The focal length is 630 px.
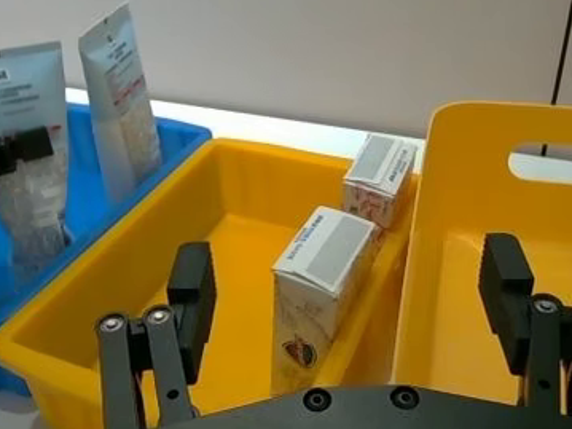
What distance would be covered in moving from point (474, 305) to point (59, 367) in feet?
0.860

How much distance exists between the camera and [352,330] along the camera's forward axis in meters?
0.307

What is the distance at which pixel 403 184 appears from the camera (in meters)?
0.360

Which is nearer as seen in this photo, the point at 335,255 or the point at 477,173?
the point at 335,255

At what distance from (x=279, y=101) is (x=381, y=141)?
313 mm

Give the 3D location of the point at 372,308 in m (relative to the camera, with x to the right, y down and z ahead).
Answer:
(0.045, 0.048, 0.325)

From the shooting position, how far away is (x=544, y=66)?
0.545 metres

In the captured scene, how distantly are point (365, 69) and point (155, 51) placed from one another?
24.0 cm

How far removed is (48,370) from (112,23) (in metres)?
0.214

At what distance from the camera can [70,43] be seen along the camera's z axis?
727 millimetres

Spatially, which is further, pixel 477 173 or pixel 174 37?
pixel 174 37

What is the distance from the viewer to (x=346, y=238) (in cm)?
30.8

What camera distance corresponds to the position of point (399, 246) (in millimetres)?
363

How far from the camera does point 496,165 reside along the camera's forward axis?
438 mm

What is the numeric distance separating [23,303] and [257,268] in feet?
0.563

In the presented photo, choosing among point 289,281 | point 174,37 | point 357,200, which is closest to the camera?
point 289,281

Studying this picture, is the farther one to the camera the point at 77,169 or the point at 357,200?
the point at 77,169

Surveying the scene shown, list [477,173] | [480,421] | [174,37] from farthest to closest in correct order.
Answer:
[174,37]
[477,173]
[480,421]

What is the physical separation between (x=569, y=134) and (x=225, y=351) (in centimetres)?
26.7

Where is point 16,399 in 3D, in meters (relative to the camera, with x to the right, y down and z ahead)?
(-0.161, 0.110, 0.388)

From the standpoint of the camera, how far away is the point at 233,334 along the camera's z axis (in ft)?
1.382

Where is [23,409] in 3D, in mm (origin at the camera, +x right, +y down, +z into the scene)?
(-155, 115, 383)

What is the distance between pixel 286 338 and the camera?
0.313 metres
